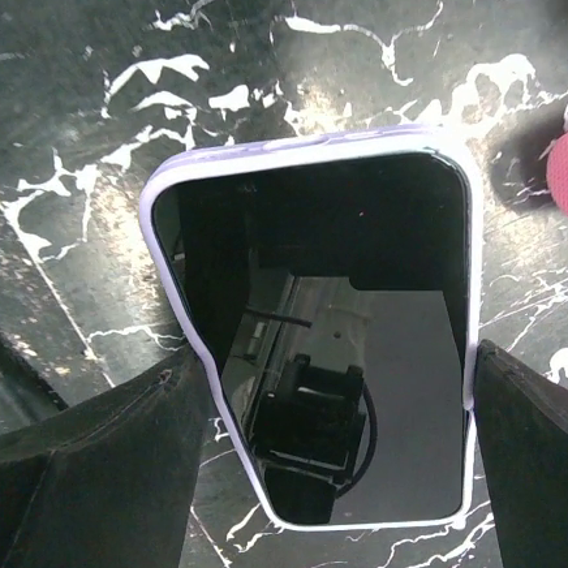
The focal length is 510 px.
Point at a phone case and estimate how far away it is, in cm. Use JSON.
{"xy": [397, 140], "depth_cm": 10.0}
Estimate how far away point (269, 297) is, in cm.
13.0
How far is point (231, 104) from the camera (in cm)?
18.2
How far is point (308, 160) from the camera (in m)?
0.10
